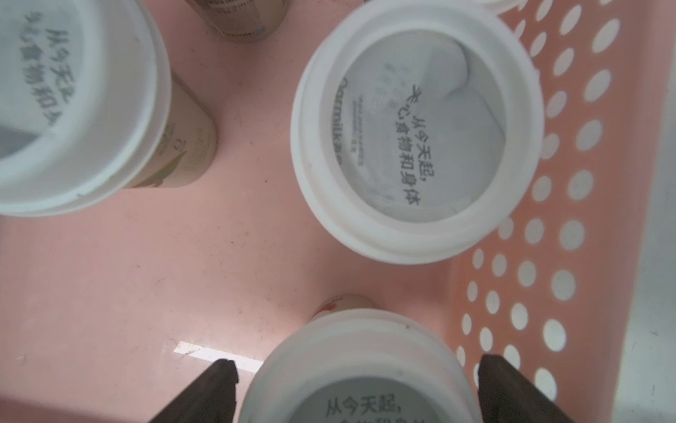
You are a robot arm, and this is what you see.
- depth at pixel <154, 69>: 79 millimeters
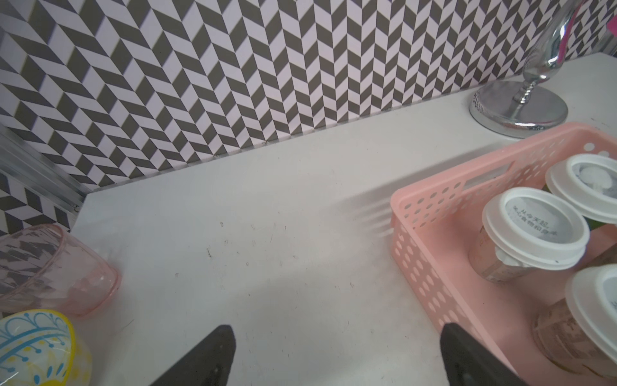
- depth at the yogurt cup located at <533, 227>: 182 millimeters
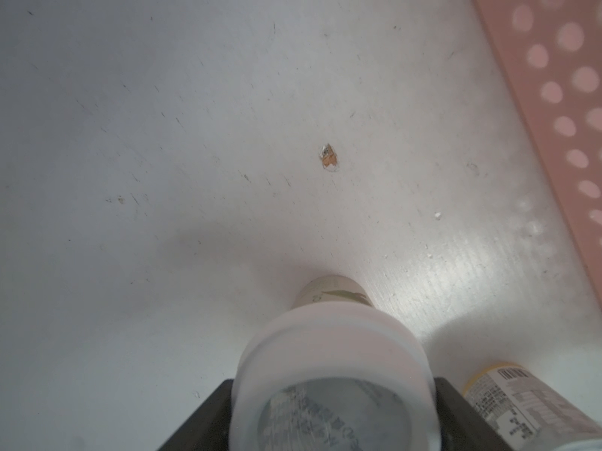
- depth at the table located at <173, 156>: 139 millimeters
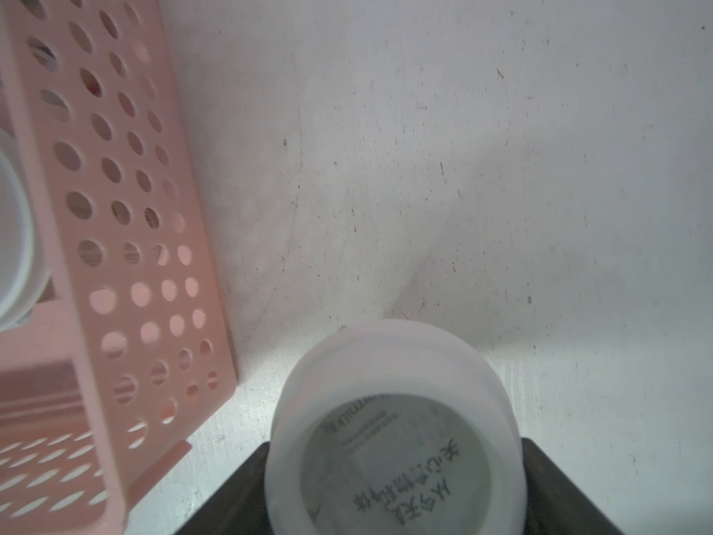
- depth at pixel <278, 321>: 167 millimeters
